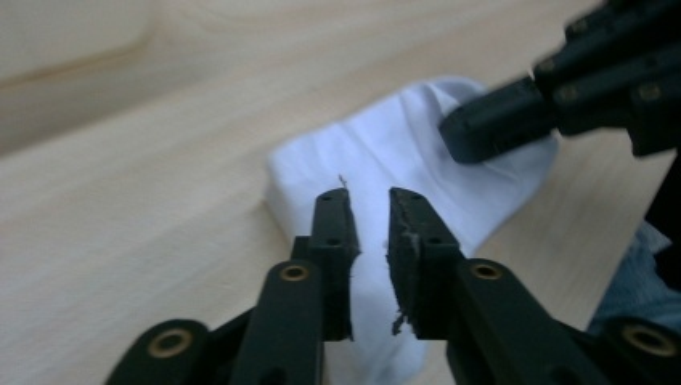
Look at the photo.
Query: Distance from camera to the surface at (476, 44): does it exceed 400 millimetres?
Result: no
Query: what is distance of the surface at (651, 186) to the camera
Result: about 26.2 centimetres
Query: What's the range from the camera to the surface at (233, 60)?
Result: about 17.7 centimetres
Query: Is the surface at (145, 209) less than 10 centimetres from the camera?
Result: no
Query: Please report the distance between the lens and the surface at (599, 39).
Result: about 12.8 centimetres
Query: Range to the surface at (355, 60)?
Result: about 21.0 centimetres
